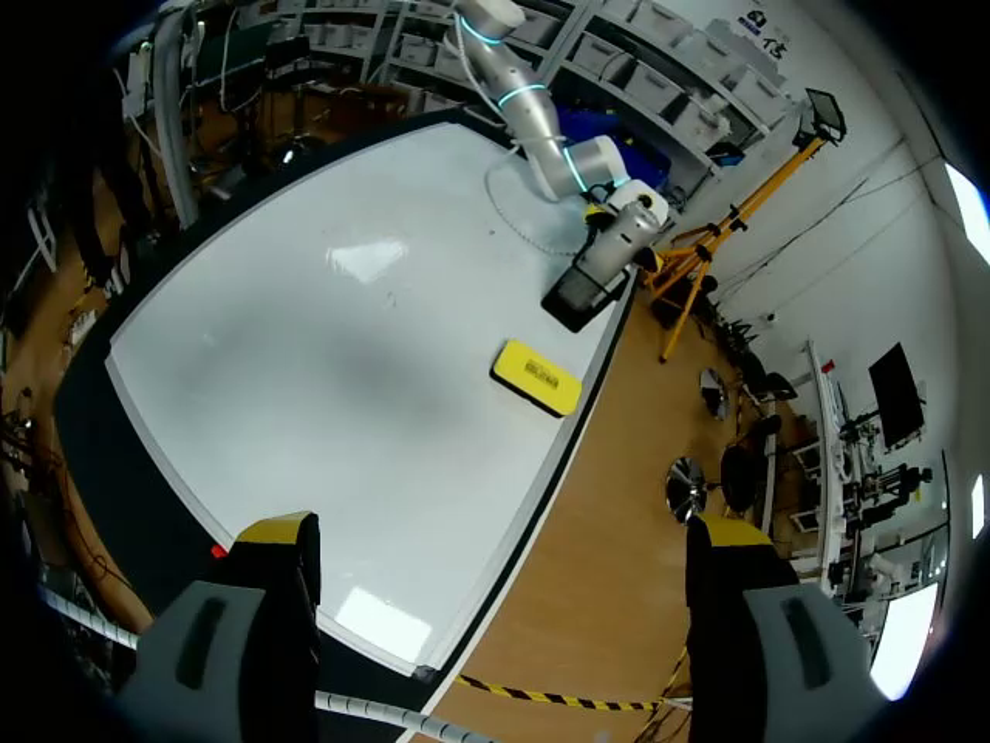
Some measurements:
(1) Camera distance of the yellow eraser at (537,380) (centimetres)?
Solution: About 38.4 centimetres from the camera.
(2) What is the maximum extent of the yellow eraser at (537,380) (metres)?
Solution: It measures roughly 0.115 metres.
